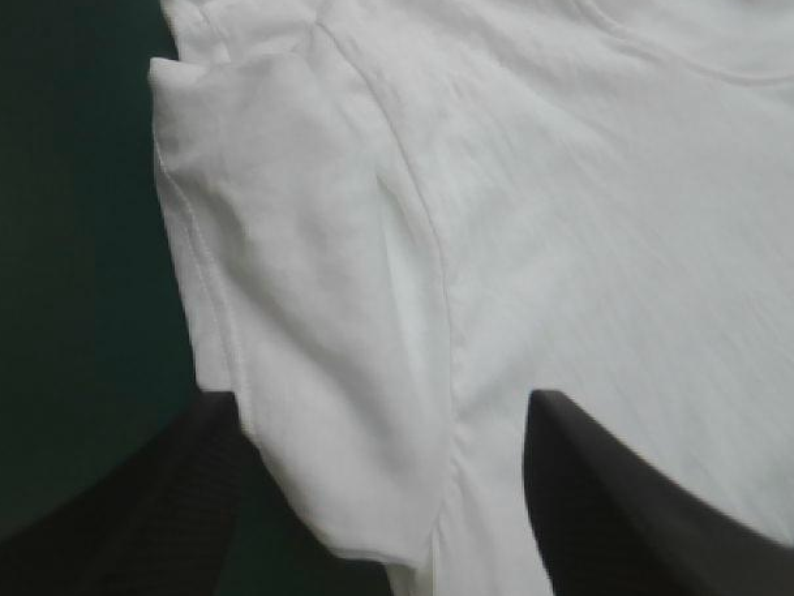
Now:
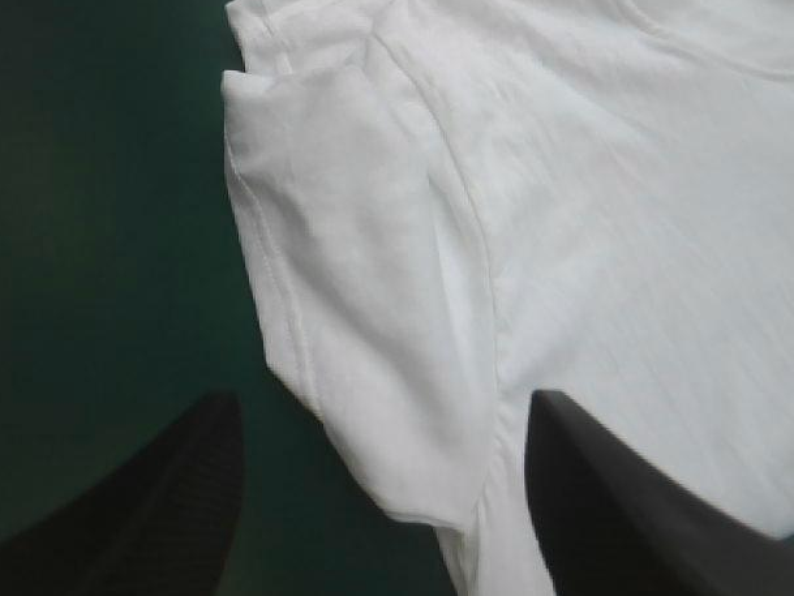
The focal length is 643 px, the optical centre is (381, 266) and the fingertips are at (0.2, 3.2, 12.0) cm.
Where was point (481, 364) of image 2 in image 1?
[435, 381]
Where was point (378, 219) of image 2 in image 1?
[322, 221]
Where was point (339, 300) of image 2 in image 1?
[279, 311]
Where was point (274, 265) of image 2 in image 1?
[207, 273]
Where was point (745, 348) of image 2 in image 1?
[714, 362]
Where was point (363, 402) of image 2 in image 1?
[304, 425]
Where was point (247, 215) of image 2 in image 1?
[177, 218]
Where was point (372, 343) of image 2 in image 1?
[315, 359]
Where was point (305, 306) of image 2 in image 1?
[241, 318]
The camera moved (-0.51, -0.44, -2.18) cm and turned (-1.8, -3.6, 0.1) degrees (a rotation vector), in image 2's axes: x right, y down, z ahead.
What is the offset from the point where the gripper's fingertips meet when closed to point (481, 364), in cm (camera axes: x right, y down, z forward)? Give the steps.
In image 1: (435, 381)
Lens distortion: small
Corrected for the turn = (435, 381) rotated by (1.8, 3.6, -0.1) degrees = (476, 361)
Disparity in x = 476 − 481 = -5 px, too small to triangulate
Estimated depth ≈ 23.6 cm
Right of the camera = (x − centre x) × depth / focal length = (481 − 381) × 23.6 / 643 = 3.7 cm
Down from the camera = (y − centre y) × depth / focal length = (364 − 266) × 23.6 / 643 = 3.6 cm
Offset = (right, down, depth) − fingertips = (3.7, 3.6, 23.6) − (0.2, 3.2, 12.0) = (3.5, 0.4, 11.6) cm
Between the fingers? no
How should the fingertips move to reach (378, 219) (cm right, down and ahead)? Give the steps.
In image 1: (322, 221)
Lens distortion: small
Corrected for the turn = (322, 221) rotated by (1.8, 3.6, -0.1) degrees = (362, 201)
Disparity in y = 201 − 219 = -18 px
Pixels from centre = 201 − 266 = -65 px
Depth = (focal length × move down − pixels from centre × move ahead) / disparity = (643 × (-0.44) − (-65) × (-2.18)) / (-18) = (-282.92 − 141.7) / (-18) = -424.62 / (-18) = 23.6 cm
Right of the camera = (x − centre x) × depth / focal length = (378 − 381) × 23.6 / 643 = -0.1 cm
Down from the camera = (y − centre y) × depth / focal length = (219 − 266) × 23.6 / 643 = -1.7 cm
Offset = (right, down, depth) − fingertips = (-0.1, -1.7, 23.6) − (0.2, 3.2, 12.0) = (-0.3, -4.9, 11.6) cm
Between the fingers? no
